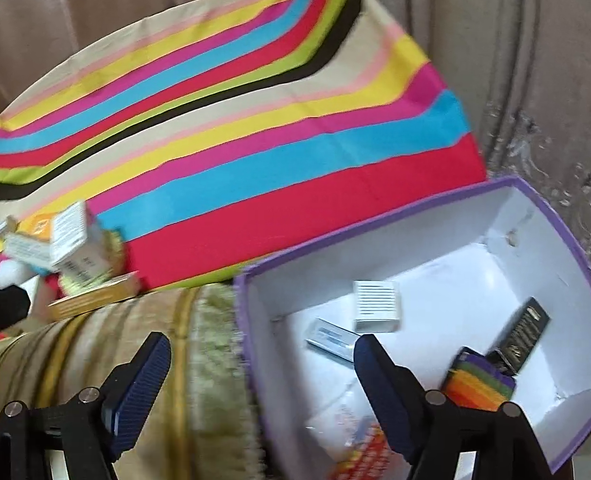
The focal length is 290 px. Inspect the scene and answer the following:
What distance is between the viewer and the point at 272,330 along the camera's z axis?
0.893 ft

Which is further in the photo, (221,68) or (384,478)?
(221,68)

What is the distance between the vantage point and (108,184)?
1.041ft

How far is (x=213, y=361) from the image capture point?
0.156 metres

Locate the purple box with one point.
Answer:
(566, 237)

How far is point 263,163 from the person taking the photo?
0.291 metres

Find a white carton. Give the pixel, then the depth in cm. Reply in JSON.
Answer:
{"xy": [376, 305], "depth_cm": 25.6}

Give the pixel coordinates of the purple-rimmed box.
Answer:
[589, 281]

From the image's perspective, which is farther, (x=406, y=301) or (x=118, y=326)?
(x=406, y=301)

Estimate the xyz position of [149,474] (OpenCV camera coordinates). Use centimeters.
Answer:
(-6.1, 10.2, 8.5)

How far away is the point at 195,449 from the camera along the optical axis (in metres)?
0.104

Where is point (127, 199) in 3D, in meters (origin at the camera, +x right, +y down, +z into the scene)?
(-0.187, -0.048, 0.290)

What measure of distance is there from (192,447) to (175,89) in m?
0.551

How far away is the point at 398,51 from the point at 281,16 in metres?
0.306

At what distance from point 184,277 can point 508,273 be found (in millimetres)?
357

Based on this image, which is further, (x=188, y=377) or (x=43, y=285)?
(x=43, y=285)

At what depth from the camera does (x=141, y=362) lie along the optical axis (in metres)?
0.081

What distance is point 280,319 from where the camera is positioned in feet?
0.949

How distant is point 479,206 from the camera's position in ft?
0.845

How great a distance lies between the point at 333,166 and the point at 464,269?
19.6cm
